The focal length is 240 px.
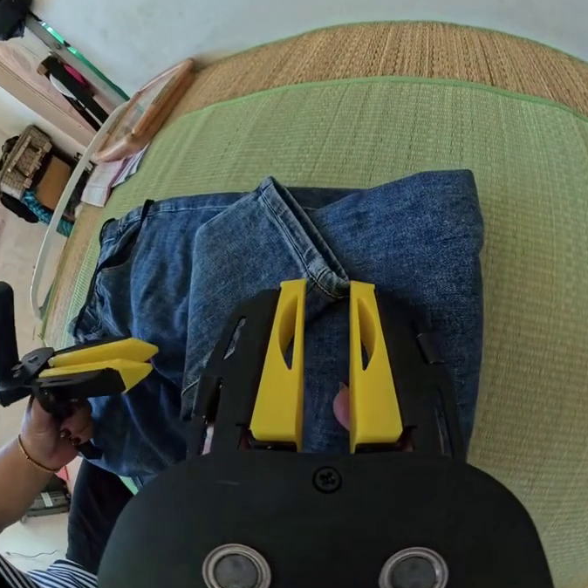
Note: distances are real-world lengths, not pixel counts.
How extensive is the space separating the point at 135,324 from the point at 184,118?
540mm

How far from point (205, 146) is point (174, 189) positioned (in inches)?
4.17

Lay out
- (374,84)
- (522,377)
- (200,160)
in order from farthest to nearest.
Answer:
(200,160) > (374,84) > (522,377)

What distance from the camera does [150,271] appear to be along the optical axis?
366mm

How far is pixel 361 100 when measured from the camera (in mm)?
290

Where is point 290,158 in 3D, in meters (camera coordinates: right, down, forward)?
(-0.009, -0.192, 0.316)

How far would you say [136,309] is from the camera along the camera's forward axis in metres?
0.355

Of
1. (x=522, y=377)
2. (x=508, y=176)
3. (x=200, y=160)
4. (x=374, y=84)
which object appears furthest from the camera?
(x=200, y=160)

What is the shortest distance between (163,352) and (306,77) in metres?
0.530

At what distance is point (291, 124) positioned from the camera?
335 millimetres

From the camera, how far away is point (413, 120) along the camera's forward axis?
0.809 ft

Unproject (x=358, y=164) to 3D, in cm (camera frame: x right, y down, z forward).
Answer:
(7.6, -16.0, 26.7)

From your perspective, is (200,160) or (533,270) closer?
(533,270)

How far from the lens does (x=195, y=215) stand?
35.5cm

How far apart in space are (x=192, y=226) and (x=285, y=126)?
217 mm

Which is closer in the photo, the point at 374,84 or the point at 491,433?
the point at 491,433

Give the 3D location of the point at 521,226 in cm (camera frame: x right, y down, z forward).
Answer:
(22.7, -7.0, 16.9)

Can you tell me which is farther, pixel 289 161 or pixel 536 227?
pixel 289 161

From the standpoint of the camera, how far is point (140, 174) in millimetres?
537

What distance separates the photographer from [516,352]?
0.500ft

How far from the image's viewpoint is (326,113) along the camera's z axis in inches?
12.22

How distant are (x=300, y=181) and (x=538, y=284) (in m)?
0.299

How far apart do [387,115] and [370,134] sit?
4.5 cm
